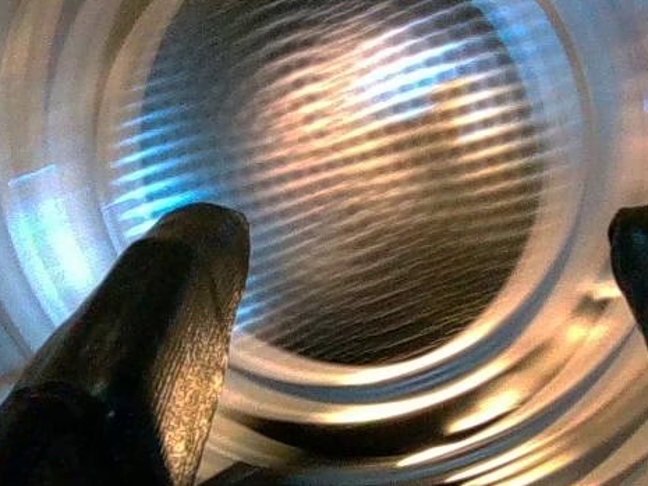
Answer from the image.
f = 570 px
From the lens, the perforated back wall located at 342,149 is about 41.3cm away.
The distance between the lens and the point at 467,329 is 43.2cm.
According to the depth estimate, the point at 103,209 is 43.3cm from the camera.
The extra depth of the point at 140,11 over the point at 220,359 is 32.1cm.
